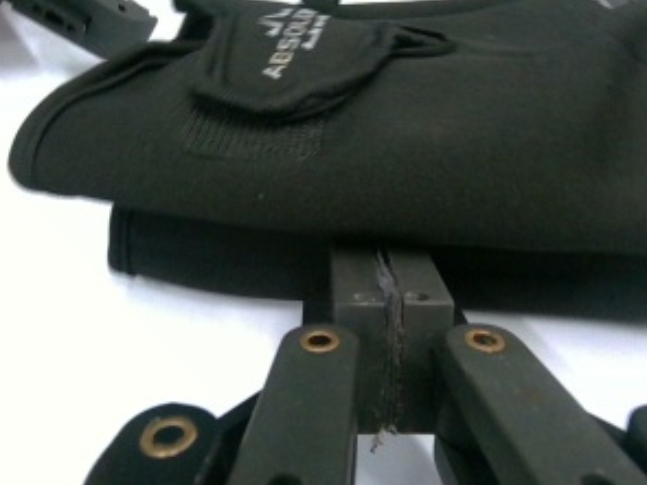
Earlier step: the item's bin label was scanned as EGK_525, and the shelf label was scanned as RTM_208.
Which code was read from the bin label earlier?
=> The bin label was scanned as EGK_525.
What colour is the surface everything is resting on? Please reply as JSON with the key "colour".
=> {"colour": "white"}
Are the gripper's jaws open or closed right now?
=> Closed, or nearly so
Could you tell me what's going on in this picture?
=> A robot gripper with dark jaws and brass-coloured rings at its joints is reaching toward a folded dark fabric item with pale lettering on it. The fabric lies on a white surface, and part of another dark object shows at the top left.
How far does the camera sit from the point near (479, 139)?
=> roughly 103 millimetres
